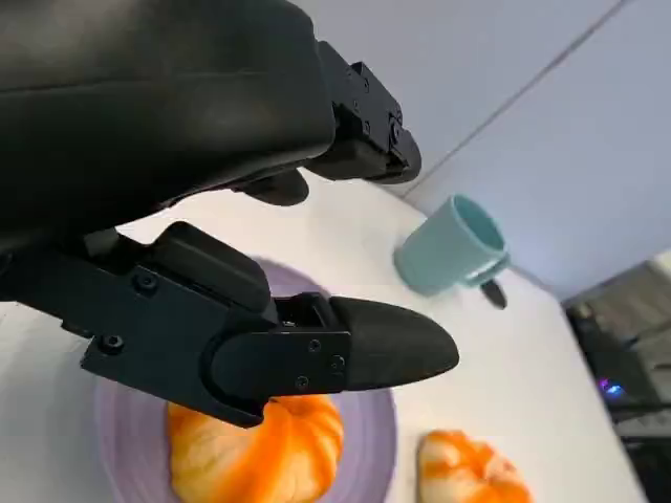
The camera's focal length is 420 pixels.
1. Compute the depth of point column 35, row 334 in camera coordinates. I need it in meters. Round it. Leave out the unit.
0.21
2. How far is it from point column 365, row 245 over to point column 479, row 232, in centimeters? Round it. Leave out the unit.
12
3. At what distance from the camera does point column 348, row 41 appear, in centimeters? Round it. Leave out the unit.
38
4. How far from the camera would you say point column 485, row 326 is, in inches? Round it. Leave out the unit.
18
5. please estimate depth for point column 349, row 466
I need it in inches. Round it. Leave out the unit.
10
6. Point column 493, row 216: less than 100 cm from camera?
Yes.
